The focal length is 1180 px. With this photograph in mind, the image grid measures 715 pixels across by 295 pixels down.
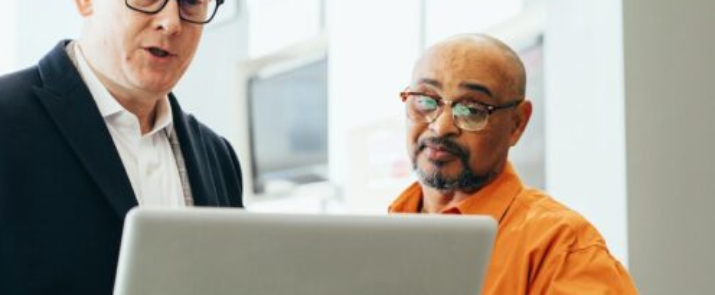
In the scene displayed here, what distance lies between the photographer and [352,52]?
4316 millimetres

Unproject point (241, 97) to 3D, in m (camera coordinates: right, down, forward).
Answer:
(-0.52, -0.22, 5.25)

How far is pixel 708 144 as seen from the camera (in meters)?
2.65

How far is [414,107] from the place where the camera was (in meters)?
1.99

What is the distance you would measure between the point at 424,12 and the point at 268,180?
1550mm

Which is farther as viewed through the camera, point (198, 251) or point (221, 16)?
point (221, 16)

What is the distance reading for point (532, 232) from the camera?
1.85m

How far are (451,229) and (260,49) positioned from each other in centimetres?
409

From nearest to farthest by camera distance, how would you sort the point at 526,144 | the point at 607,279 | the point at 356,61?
the point at 607,279
the point at 526,144
the point at 356,61

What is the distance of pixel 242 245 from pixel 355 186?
3.20m

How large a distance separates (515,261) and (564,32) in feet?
3.88

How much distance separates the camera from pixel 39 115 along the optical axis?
5.05 feet

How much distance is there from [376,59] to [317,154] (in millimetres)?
670

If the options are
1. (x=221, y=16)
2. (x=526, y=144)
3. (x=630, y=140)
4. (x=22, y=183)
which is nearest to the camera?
(x=22, y=183)

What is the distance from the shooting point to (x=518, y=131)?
6.75ft

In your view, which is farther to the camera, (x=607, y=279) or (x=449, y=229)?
(x=607, y=279)

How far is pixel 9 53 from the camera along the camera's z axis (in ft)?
19.7

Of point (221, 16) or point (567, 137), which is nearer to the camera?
point (567, 137)

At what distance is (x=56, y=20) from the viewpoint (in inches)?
241

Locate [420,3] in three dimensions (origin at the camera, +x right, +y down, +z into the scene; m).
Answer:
(0.20, -0.46, 3.83)

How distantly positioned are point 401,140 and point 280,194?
122cm

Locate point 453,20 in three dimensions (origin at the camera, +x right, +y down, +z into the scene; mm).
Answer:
(287, -381, 3572)

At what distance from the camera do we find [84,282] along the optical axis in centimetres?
146
